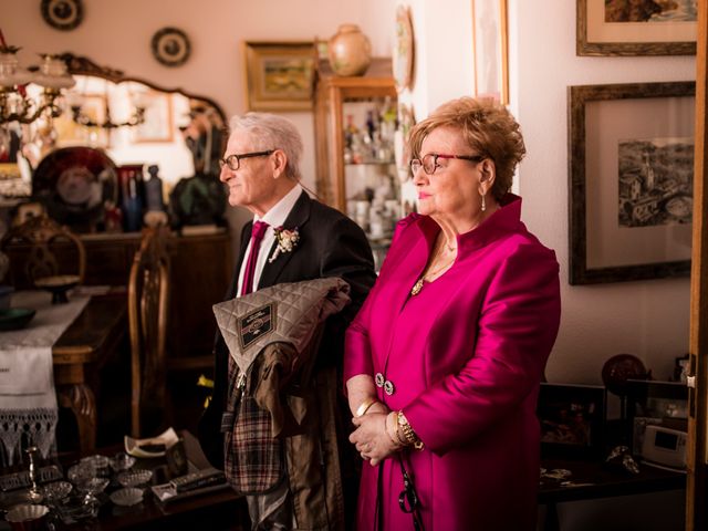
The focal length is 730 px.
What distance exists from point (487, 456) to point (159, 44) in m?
4.13

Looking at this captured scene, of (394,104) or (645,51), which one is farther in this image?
(394,104)

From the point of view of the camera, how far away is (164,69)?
4.86 metres

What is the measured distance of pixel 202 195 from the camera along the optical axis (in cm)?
484

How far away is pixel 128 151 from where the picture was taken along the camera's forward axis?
4941 mm

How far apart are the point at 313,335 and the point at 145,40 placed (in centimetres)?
372

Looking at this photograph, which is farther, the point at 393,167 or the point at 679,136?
the point at 393,167

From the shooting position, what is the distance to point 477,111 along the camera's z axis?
1465mm

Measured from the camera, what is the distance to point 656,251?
212 centimetres

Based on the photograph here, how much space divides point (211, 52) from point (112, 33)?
65 centimetres

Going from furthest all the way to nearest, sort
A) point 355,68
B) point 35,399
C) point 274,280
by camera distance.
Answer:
point 355,68, point 35,399, point 274,280

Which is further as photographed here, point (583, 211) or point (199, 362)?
point (199, 362)

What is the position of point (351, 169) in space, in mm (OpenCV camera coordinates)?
(-14, -498, 3795)

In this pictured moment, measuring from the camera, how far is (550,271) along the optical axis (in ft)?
4.60

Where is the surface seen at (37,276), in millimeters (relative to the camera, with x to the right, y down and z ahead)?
(-1792, 59, 4121)

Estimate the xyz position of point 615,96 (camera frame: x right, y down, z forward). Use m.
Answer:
(0.72, -0.46, 2.00)

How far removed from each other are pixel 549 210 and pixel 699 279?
677 mm

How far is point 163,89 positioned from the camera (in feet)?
15.9

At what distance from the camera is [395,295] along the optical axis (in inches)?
62.7

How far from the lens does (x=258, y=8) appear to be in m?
4.88

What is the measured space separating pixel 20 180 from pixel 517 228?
4.21 meters

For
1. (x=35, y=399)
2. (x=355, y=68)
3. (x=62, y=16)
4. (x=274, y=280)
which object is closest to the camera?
(x=274, y=280)

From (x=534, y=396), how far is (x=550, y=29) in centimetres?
102
